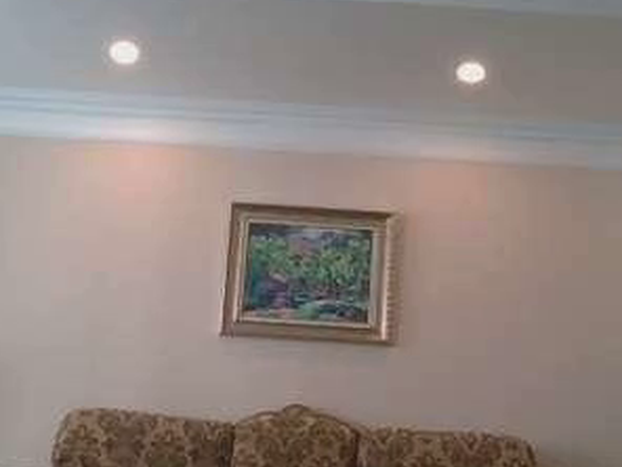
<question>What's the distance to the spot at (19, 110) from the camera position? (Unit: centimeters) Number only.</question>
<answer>406.4</answer>
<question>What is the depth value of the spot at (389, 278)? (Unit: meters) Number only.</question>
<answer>3.848</answer>
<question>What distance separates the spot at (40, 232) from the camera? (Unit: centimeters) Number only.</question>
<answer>390.0</answer>
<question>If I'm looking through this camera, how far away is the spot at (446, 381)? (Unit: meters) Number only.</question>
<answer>3.726</answer>
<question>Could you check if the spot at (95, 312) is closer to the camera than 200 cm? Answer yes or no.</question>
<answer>No.</answer>
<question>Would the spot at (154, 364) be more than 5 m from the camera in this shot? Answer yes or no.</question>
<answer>No.</answer>
